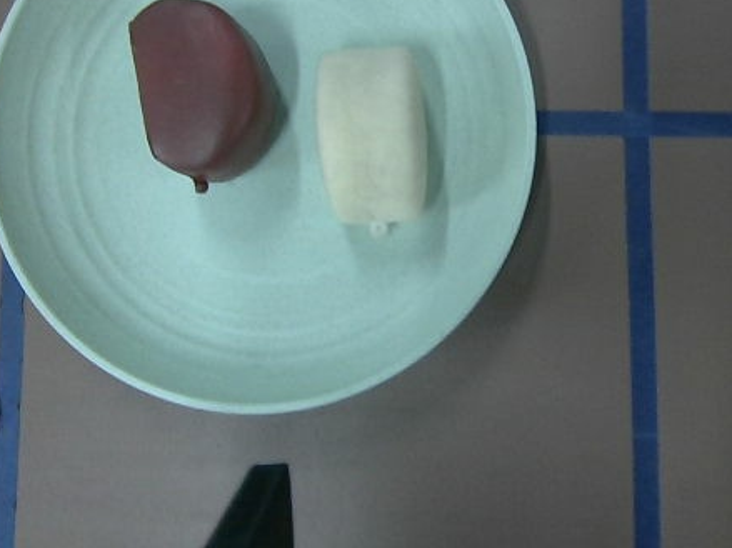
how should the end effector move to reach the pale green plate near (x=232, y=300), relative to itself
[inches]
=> 3.9 inches left / 0.3 inches up / 5.2 inches forward.
